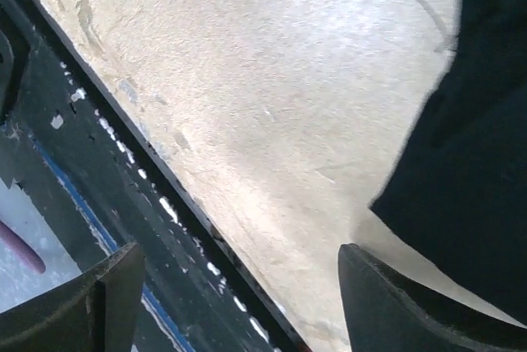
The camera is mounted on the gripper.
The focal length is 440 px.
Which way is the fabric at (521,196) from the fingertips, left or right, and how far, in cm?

Looks like 6.6 centimetres right.

